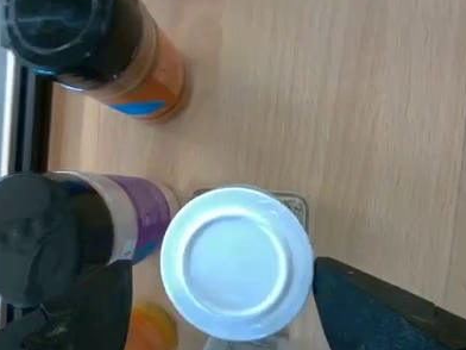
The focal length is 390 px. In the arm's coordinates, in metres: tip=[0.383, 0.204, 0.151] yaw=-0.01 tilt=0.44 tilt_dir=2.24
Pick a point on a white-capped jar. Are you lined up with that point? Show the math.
White-capped jar: pixel (238, 263)
Spot straight below the gripper: (222, 273)
Offset right in the image ≈ 0.004 m
Offset up in the image ≈ 0.003 m
Image right, in the arm's axes = (cos(yaw), sin(yaw)) = (cos(-0.01), sin(-0.01)) = (1.000, -0.010)
Image up, in the arm's axes = (-sin(yaw), cos(yaw)) = (0.010, 1.000)
Move = offset right × image right + offset up × image up = 0.004 × (1.000, -0.010) + 0.003 × (0.010, 1.000) = (0.004, 0.003) m
Goal = tip + move = (0.383, 0.204) + (0.004, 0.003) = (0.387, 0.207) m
Distance to move = √(0.004² + 0.003²) = 0.005 m
Lined up (within 0.02 m)? 0.005 < 0.02, so yes
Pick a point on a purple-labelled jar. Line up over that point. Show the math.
Purple-labelled jar: pixel (126, 216)
Spot straight below the gripper: (222, 273)
Offset right in the image ≈ -0.044 m
Offset up in the image ≈ 0.016 m
Image right, in the arm's axes = (cos(yaw), sin(yaw)) = (cos(-0.01), sin(-0.01)) = (1.000, -0.010)
Image up, in the arm's axes = (-sin(yaw), cos(yaw)) = (0.010, 1.000)
Move = offset right × image right + offset up × image up = -0.044 × (1.000, -0.010) + 0.016 × (0.010, 1.000) = (-0.044, 0.016) m
Goal = tip + move = (0.383, 0.204) + (-0.044, 0.016) = (0.339, 0.220) m
Distance to move = √((-0.044)² + 0.016²) = 0.047 m
Lined up before moving (within 0.02 m)? 0.047 ≥ 0.02, so no
